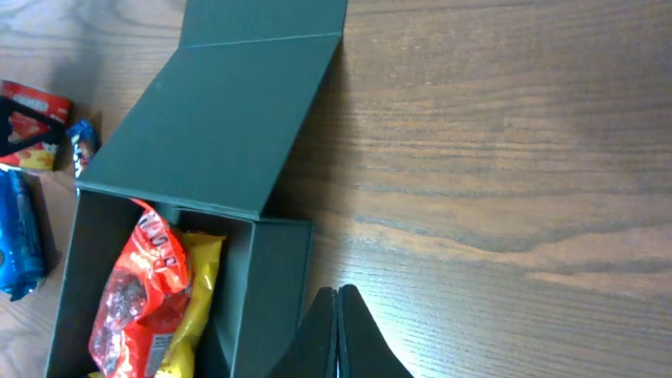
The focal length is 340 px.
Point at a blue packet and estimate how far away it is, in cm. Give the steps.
Location: (22, 260)
Endpoints: (22, 177), (22, 296)
Size in the image = 296 - 177 = 119 px
Real size ≈ 15.5 cm
Depth = focal length × real size / size in the image = 340 × 15.5 / 119 = 44.3 cm
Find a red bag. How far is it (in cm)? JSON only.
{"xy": [145, 294], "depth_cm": 26.5}
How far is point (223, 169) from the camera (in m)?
0.245
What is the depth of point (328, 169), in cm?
28.9
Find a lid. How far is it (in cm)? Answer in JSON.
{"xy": [194, 152], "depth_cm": 26.5}
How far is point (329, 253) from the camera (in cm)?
28.0
